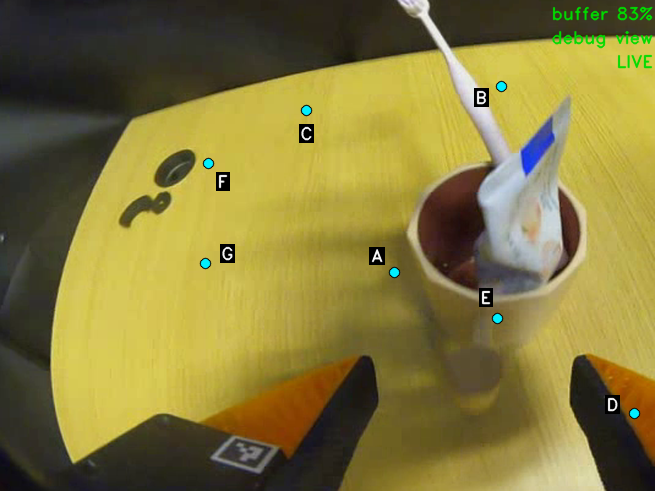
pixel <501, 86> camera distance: 324 mm.
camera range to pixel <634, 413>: 81 mm.
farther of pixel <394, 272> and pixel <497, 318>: Pixel <394, 272>.
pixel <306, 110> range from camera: 385 mm.
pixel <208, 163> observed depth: 384 mm.
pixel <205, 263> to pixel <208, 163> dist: 129 mm.
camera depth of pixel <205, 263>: 314 mm.
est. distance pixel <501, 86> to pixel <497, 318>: 294 mm.
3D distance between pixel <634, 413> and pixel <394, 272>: 188 mm.
